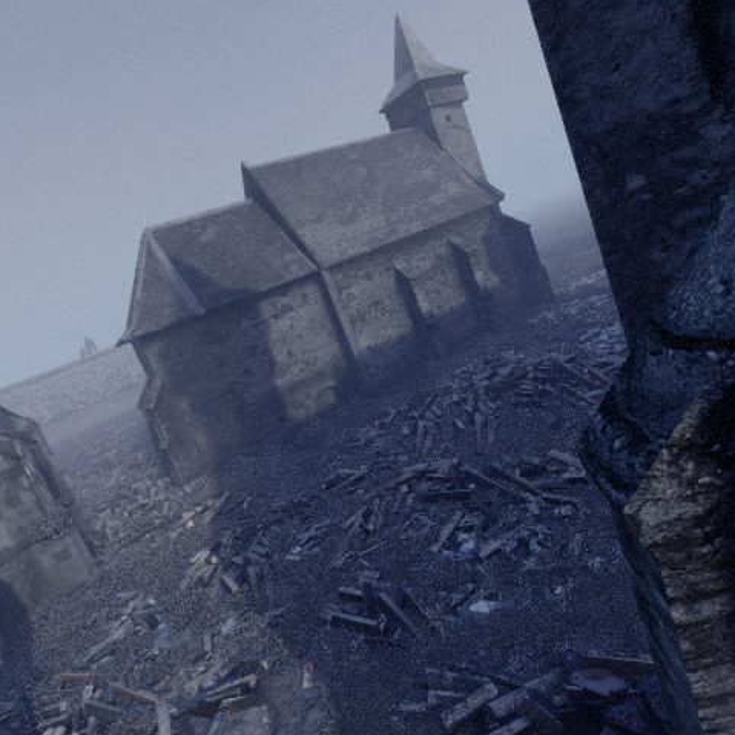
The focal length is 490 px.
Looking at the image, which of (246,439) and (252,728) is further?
(246,439)

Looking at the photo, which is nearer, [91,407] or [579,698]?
[579,698]

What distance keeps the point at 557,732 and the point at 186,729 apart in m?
6.19

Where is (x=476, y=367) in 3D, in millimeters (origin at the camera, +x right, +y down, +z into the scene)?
(4887, -63, 22551)

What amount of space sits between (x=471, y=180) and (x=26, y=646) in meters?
30.1

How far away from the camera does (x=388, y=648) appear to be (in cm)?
821

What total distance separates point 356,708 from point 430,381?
17082 millimetres

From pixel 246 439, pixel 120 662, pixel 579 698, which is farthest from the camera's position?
pixel 246 439

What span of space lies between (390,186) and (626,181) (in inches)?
966

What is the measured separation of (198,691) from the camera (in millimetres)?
9383

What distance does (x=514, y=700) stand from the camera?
659cm

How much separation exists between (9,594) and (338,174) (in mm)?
23658

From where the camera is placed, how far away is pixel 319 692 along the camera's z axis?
317 inches

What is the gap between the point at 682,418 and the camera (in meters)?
2.10

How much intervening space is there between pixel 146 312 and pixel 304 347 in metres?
7.34

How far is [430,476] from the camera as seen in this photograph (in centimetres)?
1312

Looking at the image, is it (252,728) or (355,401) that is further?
(355,401)

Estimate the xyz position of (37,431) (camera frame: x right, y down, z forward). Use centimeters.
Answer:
(-1643, 315, 2368)

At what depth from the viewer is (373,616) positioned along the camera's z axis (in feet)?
30.5

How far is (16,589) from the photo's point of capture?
552 inches

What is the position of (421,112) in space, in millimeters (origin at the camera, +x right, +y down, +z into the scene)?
(3327, -16102, 30655)

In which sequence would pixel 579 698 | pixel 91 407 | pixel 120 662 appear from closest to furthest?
pixel 579 698 < pixel 120 662 < pixel 91 407

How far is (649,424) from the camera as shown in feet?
7.51
